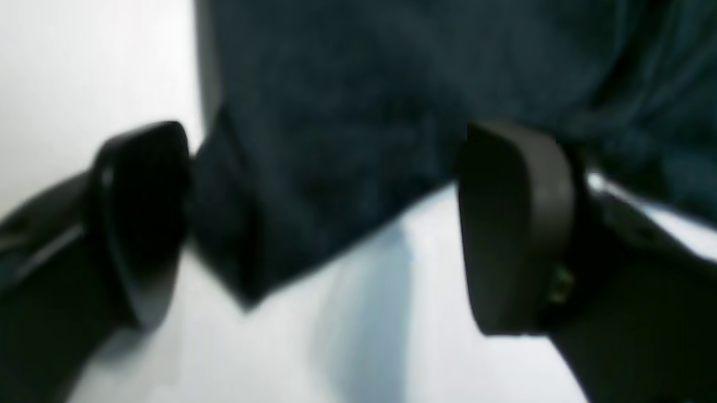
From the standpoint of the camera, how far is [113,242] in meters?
0.075

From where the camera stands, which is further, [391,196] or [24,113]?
[391,196]

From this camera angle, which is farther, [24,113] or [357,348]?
[357,348]

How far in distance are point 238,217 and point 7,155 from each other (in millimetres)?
48

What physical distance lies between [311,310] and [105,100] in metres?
0.065

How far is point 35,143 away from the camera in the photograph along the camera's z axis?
0.097 m

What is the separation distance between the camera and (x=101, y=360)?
0.323ft

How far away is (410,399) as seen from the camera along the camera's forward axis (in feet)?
0.414

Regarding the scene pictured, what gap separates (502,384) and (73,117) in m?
0.123

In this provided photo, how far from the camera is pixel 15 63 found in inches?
3.81

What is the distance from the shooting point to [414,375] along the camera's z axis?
0.127 metres

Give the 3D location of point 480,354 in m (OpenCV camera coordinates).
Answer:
(0.032, 0.040, 0.136)

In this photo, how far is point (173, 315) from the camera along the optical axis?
105 millimetres

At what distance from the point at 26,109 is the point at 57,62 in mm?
12

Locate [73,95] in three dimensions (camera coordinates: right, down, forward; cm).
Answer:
(-6.0, -2.2, 10.1)

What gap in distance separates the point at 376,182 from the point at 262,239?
3.3cm

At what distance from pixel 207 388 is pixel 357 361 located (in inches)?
1.39

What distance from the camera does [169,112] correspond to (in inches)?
4.32

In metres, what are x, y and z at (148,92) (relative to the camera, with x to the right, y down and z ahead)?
(-0.047, -0.024, 0.108)

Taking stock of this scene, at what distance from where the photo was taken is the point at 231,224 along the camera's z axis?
0.114 meters
